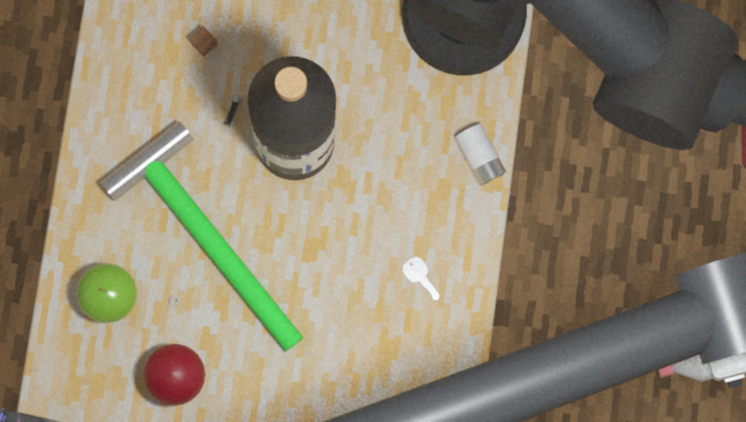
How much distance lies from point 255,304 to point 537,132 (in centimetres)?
108.8

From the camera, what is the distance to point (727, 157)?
2983 millimetres

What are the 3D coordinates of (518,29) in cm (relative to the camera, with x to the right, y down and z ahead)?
(16.2, -20.2, 203.3)

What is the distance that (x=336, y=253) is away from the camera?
202.6cm

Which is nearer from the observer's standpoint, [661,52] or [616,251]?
[661,52]

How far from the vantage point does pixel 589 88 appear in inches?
117.81

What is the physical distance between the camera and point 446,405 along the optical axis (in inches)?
59.16

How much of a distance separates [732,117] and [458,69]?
360 mm

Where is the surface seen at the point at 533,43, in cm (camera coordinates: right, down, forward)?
(26.3, -27.5, 300.0)

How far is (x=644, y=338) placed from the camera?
5.041ft

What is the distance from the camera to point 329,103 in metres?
1.80

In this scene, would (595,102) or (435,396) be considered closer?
(435,396)

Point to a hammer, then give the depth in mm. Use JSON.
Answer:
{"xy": [200, 226], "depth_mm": 2001}

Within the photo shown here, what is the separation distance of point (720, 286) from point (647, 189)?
1.44 meters

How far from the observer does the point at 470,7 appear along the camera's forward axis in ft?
6.05

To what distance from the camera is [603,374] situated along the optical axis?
1530 millimetres

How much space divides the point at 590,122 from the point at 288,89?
1.32 meters

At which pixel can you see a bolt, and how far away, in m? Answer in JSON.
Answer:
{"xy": [232, 109], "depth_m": 2.037}

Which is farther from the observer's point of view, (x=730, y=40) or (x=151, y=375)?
(x=151, y=375)
